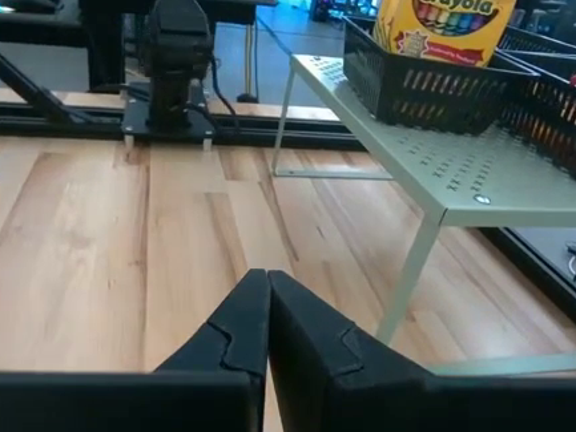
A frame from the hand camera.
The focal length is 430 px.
Query: Looking at this photo, would you say the spot at <556, 133> is nearer to the camera than the spot at <325, 178>? Yes or no?
Result: yes
Query: Looking at this photo, what's the depth of the spot at <482, 219>? I need it in meters. Answer in a sentence.
Result: Looking through the camera, the spot at <482, 219> is about 0.256 meters away.
Query: Say the depth of the spot at <120, 406>. I need it in meters. Answer in a sentence.
Result: The distance from the camera to the spot at <120, 406> is 0.032 meters.
Query: Along the viewing direction, how far away is the spot at <499, 267>? I need it in meters. Answer in a sentence.
Result: The spot at <499, 267> lies at roughly 0.487 meters from the camera.
Query: Which is more close to camera, the spot at <25, 274> or the spot at <480, 180>? Answer in a sentence.
Result: Looking at the spot at <25, 274> and the spot at <480, 180>, the camera sits closer to the spot at <480, 180>.
Query: Measure the straight-line distance from the spot at <499, 267> to the spot at <480, 180>. I need it in meters. Reply in plain English.
Result: Straight-line distance, the spot at <499, 267> to the spot at <480, 180>: 0.238 meters.
Query: For the log: distance between the spot at <120, 406> and the spot at <556, 133>? I need it in meters. Answer in a sentence.
Result: The straight-line distance between the spot at <120, 406> and the spot at <556, 133> is 0.356 meters.
